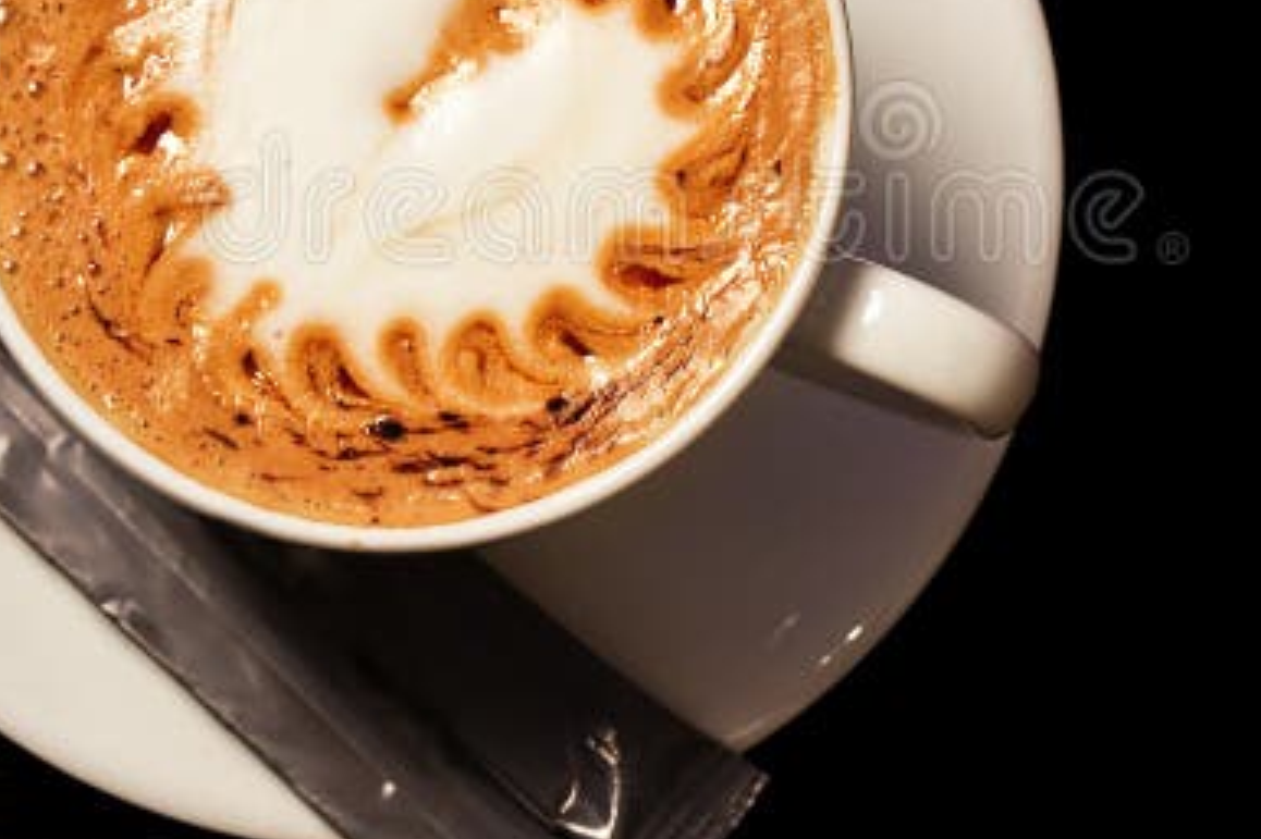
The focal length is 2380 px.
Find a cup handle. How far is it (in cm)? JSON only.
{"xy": [913, 347], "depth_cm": 23.6}
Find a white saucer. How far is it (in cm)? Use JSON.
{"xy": [628, 566], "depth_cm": 28.1}
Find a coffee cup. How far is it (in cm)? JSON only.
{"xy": [511, 83], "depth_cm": 25.0}
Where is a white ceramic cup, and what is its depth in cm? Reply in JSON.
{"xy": [808, 308], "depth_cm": 23.9}
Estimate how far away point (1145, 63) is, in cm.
33.3
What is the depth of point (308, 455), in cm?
24.6
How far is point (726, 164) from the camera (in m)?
0.250
